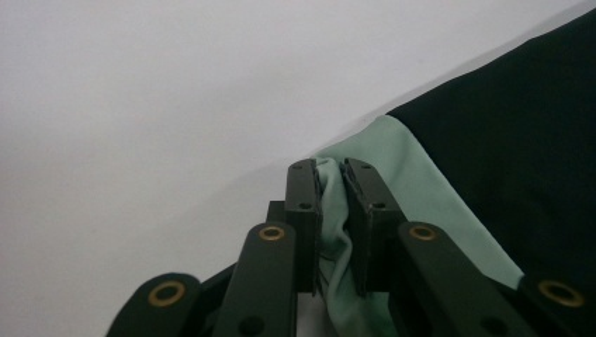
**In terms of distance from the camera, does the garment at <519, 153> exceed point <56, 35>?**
no

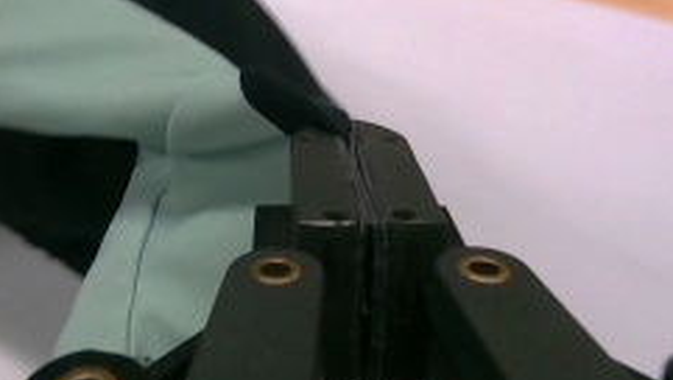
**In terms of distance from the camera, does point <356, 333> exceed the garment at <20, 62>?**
no

